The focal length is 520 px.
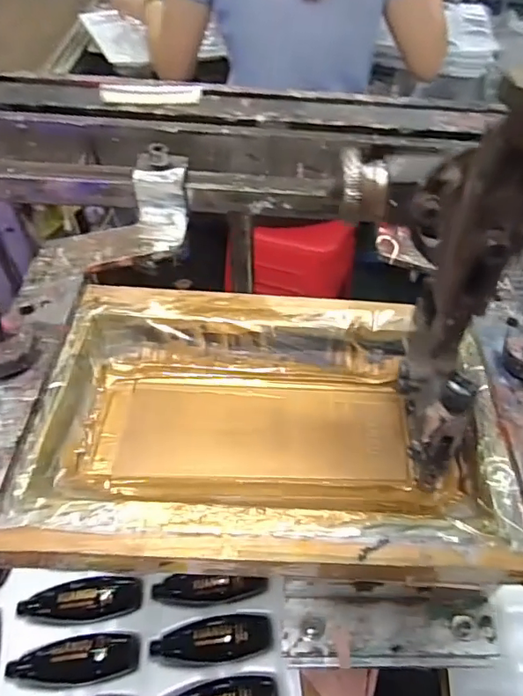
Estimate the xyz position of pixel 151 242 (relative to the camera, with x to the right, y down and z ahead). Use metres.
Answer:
(-0.067, -0.063, 0.341)

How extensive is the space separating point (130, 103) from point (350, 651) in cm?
38.8

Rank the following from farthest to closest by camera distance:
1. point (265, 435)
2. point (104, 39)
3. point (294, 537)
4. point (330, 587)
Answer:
point (104, 39) > point (330, 587) > point (265, 435) > point (294, 537)

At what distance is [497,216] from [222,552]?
0.167 m

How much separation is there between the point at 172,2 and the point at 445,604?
3.986 ft

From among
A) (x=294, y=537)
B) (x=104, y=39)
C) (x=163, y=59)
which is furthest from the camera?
(x=104, y=39)

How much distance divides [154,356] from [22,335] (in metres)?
0.068

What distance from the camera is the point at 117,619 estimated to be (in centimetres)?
46.3

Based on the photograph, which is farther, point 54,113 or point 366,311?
point 54,113

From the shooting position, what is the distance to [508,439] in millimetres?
243

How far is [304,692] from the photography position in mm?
420

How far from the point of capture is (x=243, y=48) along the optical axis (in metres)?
1.087

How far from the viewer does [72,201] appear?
1.198 feet

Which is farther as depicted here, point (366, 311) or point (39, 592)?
point (39, 592)

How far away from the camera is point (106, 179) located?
0.358 m

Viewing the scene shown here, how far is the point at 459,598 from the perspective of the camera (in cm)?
32.1

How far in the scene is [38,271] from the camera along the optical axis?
0.322 metres

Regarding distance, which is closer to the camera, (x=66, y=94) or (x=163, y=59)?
(x=66, y=94)

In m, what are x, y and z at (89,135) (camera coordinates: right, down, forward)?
(-0.113, -0.139, 0.379)

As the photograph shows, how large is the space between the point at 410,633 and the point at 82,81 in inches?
17.17

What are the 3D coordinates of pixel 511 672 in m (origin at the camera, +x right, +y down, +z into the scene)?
(0.219, 0.286, 0.408)

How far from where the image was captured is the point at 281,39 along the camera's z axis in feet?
3.469

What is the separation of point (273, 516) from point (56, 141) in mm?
304
